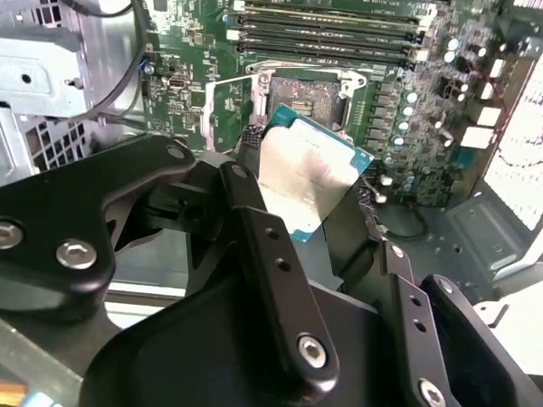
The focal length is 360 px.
Input: Camera distance of the surface at (x=395, y=156)?
Output: Roughly 34.2 centimetres from the viewpoint.
Input: Checking: how far is the silvery cpu from my camera right now?
Output: The silvery cpu sits about 14.5 centimetres away.
Input: Need depth of the surface at (x=505, y=400) from the camera.
Output: Roughly 7.9 centimetres from the viewpoint.
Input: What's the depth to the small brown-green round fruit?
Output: I'd need a view that shows the small brown-green round fruit, and this one doesn't.
